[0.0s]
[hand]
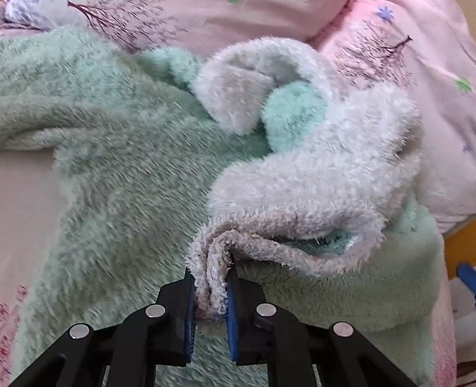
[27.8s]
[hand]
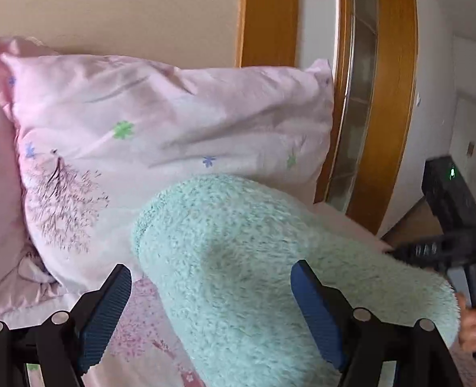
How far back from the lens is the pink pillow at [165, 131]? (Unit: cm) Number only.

24.6

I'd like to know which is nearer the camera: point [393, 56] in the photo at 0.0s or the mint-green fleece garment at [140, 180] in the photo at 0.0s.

mint-green fleece garment at [140, 180] in the photo at 0.0s

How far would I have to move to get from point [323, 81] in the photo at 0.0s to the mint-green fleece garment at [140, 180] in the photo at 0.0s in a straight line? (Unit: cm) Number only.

14.5

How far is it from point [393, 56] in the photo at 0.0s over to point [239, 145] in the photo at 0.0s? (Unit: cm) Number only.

23.5

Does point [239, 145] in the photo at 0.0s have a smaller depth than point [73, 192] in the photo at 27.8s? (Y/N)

Y

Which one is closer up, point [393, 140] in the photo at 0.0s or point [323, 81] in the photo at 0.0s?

point [393, 140] in the photo at 0.0s

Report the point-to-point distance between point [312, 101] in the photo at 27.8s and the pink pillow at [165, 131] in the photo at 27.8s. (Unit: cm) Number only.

23.5

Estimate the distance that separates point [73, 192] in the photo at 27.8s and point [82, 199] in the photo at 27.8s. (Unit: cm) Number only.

1.4

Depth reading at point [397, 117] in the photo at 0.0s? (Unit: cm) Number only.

14.2

